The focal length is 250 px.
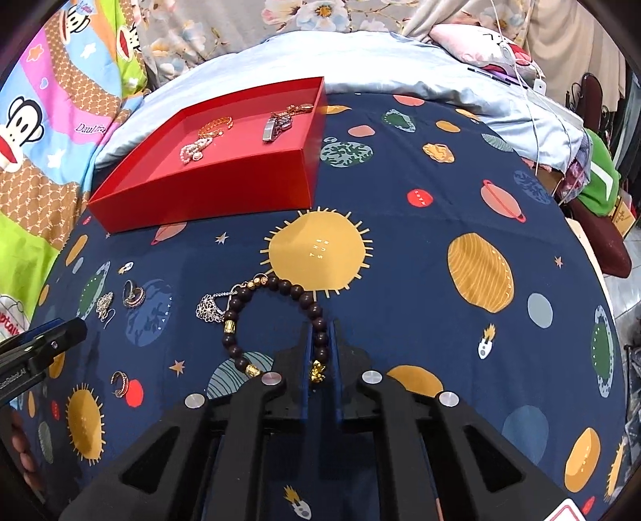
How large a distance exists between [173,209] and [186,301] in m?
0.083

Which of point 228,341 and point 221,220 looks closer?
point 228,341

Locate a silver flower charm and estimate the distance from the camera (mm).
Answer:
[210,309], 142 mm

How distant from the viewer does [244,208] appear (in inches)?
6.93

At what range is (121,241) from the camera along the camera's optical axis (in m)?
0.195

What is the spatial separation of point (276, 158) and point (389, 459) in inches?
6.02

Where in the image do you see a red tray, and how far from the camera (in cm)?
(208, 188), 15.9 cm

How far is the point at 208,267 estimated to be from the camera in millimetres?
160

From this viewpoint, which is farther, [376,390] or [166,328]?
[166,328]

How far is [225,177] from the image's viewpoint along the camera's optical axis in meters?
0.151

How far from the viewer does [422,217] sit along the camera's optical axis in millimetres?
163

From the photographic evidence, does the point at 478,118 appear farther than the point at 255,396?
Yes

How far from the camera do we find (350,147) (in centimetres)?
22.3

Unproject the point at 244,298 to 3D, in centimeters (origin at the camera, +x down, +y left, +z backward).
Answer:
(1.7, 4.6, -14.2)

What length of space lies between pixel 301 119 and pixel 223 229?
0.201m

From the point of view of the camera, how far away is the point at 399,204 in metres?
0.172

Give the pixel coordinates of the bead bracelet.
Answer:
(277, 321)

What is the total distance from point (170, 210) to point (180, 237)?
2.6 centimetres

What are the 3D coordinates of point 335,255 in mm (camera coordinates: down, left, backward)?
(-9, -9, -152)

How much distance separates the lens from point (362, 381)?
0.246ft

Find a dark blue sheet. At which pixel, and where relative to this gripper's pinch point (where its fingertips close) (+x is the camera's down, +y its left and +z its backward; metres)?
(401,200), offset (-0.088, -0.058, -0.044)

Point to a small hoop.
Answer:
[119, 383]
